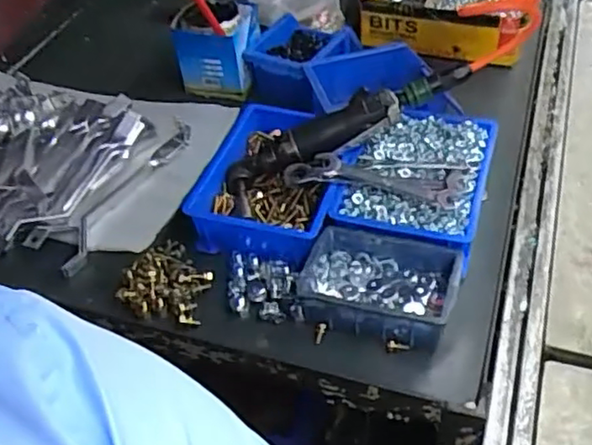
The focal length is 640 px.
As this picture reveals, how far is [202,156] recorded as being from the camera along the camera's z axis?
849mm

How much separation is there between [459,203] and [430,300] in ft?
0.342

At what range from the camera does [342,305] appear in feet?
1.951

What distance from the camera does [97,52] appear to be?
1.043 meters

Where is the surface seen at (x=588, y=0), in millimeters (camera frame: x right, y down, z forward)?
(496, -376, 1087)

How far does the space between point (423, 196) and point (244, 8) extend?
1.353 feet

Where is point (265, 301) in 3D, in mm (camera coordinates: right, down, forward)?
(-31, 80, 650)

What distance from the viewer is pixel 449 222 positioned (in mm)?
641

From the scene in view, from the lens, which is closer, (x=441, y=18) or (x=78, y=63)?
(x=441, y=18)

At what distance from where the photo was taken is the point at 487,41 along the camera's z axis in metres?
0.915

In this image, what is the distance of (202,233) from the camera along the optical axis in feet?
2.295

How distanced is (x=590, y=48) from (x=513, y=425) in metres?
0.666

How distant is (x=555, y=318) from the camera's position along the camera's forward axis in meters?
0.630

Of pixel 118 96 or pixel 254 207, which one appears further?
pixel 118 96

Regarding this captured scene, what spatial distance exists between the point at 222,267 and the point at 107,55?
518 mm

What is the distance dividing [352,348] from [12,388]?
44.0 centimetres

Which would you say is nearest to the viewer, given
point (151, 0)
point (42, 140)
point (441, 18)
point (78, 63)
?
point (42, 140)

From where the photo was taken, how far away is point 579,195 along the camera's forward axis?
75.4 centimetres

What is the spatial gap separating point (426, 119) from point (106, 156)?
0.394m

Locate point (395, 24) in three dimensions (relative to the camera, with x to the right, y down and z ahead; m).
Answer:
(0.149, -0.295, 0.962)

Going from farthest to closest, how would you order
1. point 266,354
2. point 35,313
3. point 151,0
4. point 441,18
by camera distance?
1. point 151,0
2. point 441,18
3. point 266,354
4. point 35,313

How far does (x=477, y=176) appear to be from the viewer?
0.677 m

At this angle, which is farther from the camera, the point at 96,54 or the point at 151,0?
the point at 151,0
